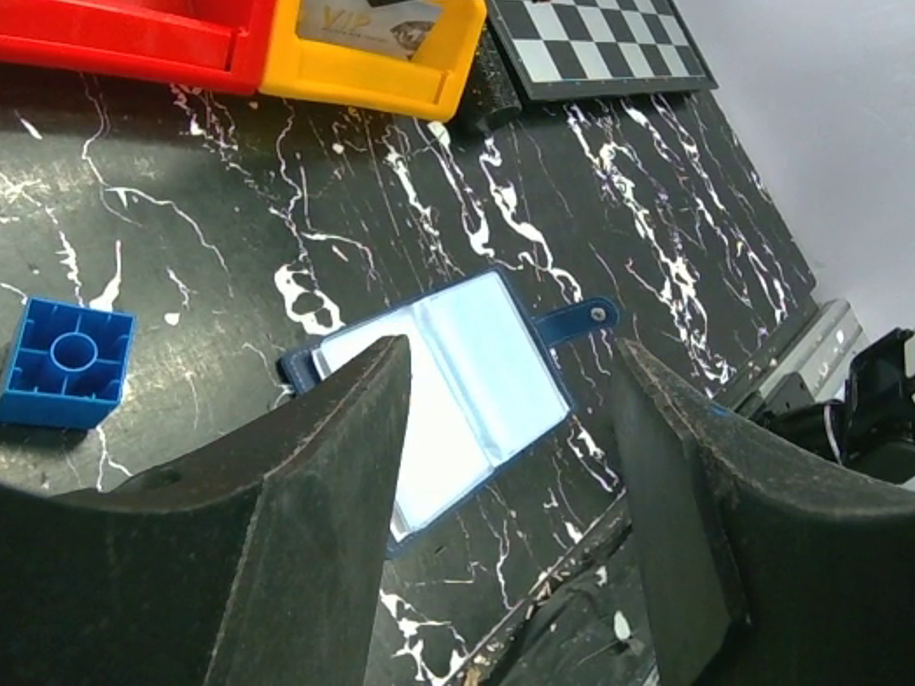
Input: To shove the blue block at [63, 357] toward the middle of the image, which side of it do you press on, right or left?
Output: left
Input: Suppose a robot must pull the blue block at [63, 357], not push it, so it lines up with the image centre. Which side of the blue block at [63, 357] should the gripper hold, left or right?
Output: right
